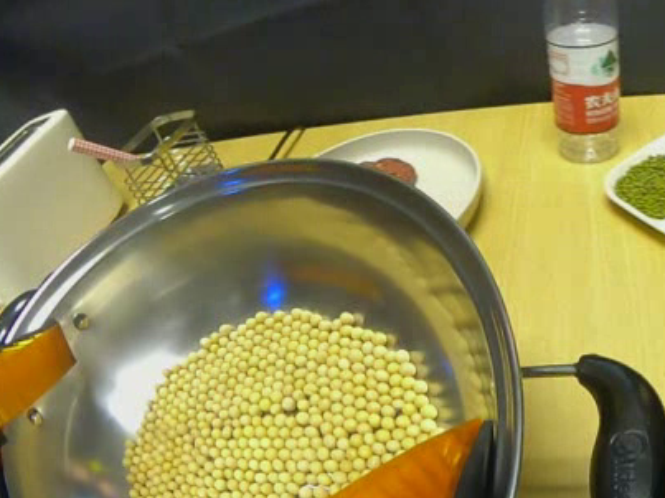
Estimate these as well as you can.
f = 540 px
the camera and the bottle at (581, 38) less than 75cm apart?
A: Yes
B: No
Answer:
A
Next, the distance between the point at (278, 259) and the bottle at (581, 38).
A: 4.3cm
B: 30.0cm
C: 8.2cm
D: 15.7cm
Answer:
B
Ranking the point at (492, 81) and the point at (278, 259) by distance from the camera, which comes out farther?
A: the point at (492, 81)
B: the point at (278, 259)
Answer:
A
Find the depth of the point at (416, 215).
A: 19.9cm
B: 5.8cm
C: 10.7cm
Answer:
A
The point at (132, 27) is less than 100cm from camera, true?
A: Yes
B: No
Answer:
A
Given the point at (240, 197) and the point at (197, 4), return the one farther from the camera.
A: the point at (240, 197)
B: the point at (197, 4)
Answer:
B
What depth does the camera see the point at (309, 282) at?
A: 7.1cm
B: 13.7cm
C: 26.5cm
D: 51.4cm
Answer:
C
